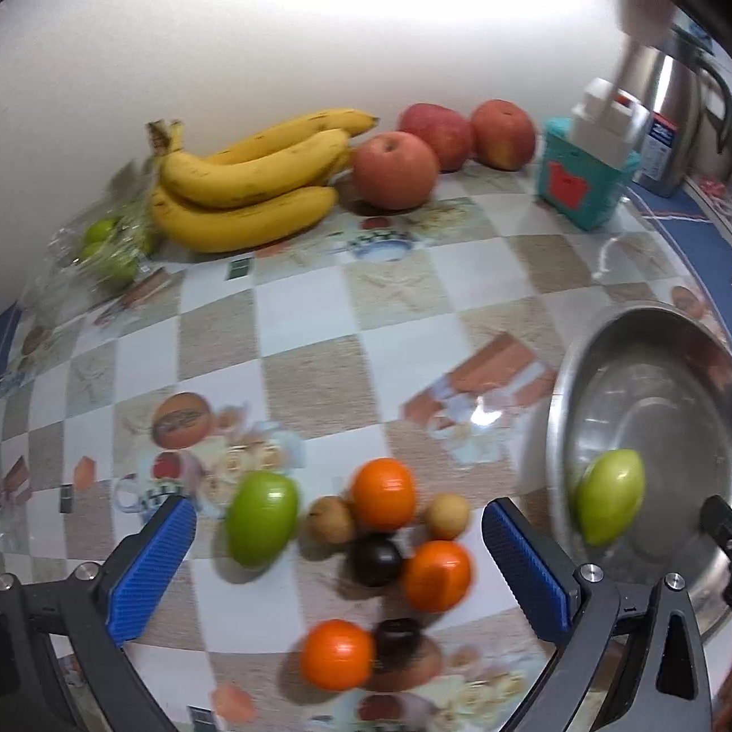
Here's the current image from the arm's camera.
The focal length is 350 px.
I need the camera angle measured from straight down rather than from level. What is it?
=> 27 degrees
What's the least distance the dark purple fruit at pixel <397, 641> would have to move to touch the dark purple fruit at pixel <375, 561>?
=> 2 cm
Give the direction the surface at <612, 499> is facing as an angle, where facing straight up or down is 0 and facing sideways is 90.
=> 21 degrees
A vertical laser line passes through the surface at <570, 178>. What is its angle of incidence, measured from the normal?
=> 87 degrees
